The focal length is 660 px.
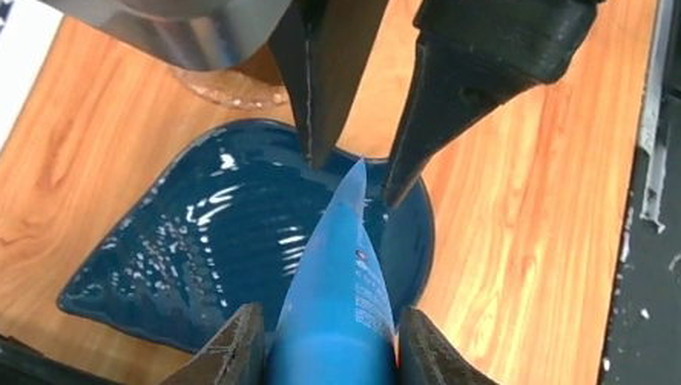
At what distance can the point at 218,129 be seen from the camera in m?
0.403

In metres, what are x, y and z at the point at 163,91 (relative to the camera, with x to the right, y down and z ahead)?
(-0.117, -0.066, 0.444)

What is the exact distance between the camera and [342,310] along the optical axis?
5.52 inches

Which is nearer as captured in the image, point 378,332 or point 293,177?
point 378,332

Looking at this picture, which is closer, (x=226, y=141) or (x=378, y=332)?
(x=378, y=332)

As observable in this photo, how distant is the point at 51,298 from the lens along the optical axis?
384 mm

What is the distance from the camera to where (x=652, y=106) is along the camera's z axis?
1.576 feet

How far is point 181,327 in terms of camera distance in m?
0.357

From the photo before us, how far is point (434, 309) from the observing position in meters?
0.405

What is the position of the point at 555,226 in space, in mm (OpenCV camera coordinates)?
(142, 23, 436)

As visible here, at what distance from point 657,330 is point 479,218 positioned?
0.131m

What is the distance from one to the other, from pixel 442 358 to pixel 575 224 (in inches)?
13.97

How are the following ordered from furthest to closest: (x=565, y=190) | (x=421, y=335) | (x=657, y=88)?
(x=657, y=88)
(x=565, y=190)
(x=421, y=335)

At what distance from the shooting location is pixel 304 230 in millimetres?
398

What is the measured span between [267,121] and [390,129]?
8.8 cm

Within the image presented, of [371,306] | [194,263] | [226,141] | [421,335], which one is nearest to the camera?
[421,335]

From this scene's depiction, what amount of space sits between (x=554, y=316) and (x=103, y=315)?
10.59 inches

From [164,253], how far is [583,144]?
29.0cm

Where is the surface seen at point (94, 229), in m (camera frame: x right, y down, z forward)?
(-0.150, 0.023, 0.403)

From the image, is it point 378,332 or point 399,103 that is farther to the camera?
point 399,103

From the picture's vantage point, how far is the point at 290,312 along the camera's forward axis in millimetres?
147

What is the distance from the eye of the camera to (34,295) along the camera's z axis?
383mm

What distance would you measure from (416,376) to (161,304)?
27.6 centimetres
